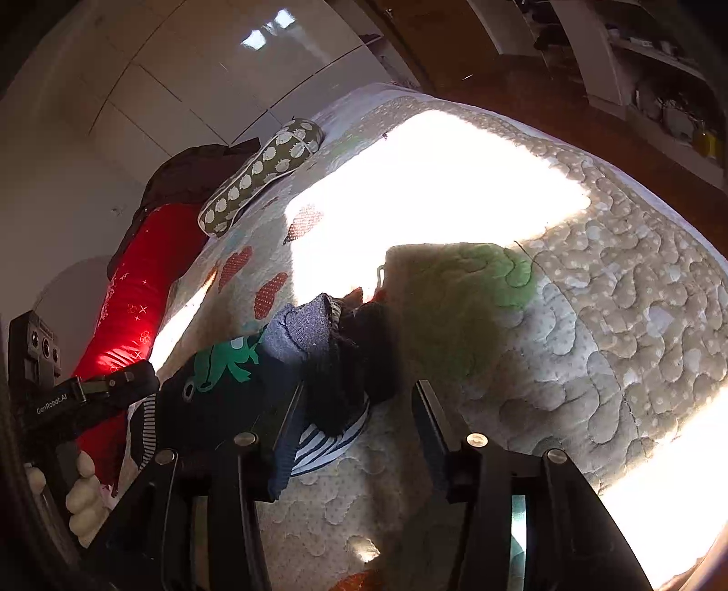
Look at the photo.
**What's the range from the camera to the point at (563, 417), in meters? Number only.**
0.073

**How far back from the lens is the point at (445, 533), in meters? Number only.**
0.076

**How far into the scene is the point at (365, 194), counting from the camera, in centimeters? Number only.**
23.4

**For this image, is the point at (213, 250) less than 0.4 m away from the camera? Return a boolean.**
False

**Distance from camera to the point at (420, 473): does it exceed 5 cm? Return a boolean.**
True

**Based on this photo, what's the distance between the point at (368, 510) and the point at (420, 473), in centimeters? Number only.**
2.9

